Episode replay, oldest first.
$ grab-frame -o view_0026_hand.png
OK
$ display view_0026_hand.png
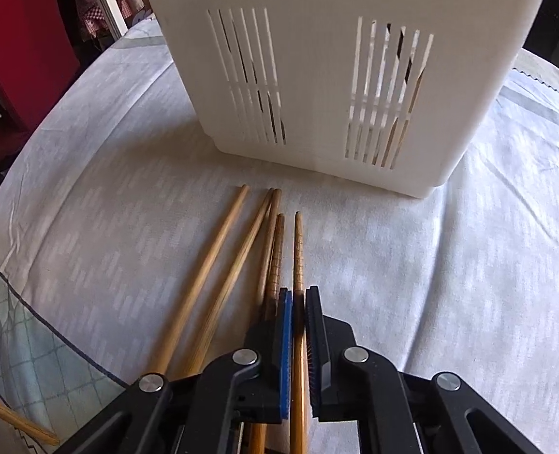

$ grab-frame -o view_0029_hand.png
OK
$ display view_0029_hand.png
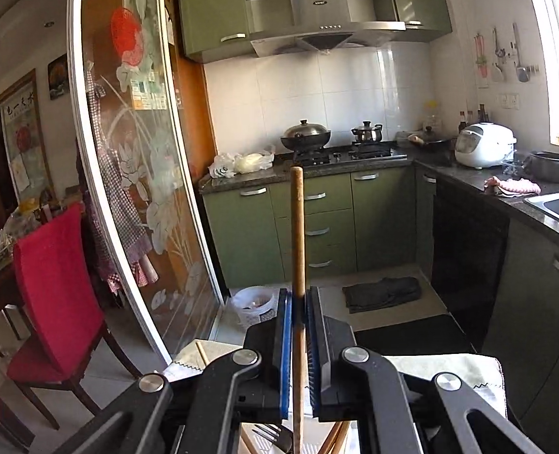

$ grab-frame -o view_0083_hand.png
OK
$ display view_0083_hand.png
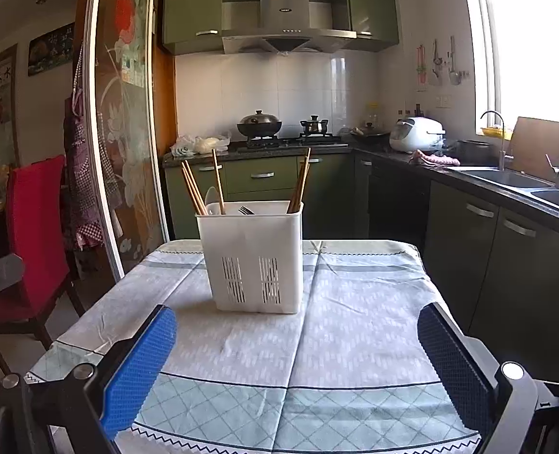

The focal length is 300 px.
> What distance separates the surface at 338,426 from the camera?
Somewhere near 24.2 centimetres.
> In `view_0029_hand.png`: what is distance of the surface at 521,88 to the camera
105.0 centimetres.
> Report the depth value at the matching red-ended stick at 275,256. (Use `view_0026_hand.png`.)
14.3 centimetres or so.
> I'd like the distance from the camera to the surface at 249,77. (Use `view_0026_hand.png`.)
Its depth is about 11.1 centimetres.
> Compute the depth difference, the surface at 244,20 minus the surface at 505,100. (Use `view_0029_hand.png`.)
The surface at 244,20 sits 27.4 centimetres further back.
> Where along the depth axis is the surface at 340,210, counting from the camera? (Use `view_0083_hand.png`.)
It's about 207.5 centimetres away.
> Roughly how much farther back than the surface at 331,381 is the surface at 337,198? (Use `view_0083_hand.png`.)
173.7 centimetres.
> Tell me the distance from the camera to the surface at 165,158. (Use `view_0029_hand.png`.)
Close to 134.5 centimetres.
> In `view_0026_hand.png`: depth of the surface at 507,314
Its depth is about 11.5 centimetres.
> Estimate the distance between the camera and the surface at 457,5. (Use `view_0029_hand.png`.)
The surface at 457,5 sits about 126.6 centimetres away.
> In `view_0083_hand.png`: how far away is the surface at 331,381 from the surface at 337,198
Straight line: 180.9 centimetres.
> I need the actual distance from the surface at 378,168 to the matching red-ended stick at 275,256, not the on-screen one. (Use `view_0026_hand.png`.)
Around 6.6 centimetres.
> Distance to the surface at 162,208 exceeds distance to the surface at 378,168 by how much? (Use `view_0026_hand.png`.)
2.8 centimetres more distance.
